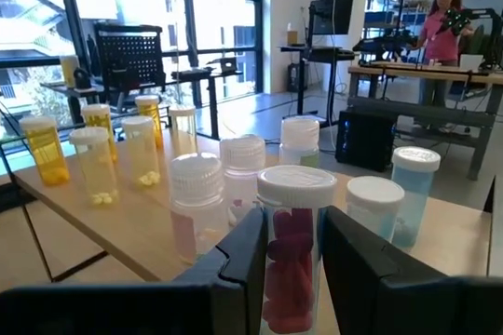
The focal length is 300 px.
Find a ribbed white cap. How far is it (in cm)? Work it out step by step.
Pixel: (242, 149)
Endpoints: (220, 153), (265, 153)
Span in the image = 265 - 220 = 45 px
Actual span ≈ 3.0 cm
Distance = focal length × actual span / span in the image = 300 × 3.0 / 45 = 20.0 cm
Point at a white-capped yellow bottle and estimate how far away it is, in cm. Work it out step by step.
Pixel: (39, 128)
Endpoints: (35, 117), (61, 184)
Span in the image = √((61 - 35)² + (184 - 117)²) = 72 px
Actual span ≈ 6.4 cm
Distance = focal length × actual span / span in the image = 300 × 6.4 / 72 = 26.7 cm
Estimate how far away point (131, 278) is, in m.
0.368
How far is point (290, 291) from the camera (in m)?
0.095
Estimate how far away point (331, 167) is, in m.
2.765
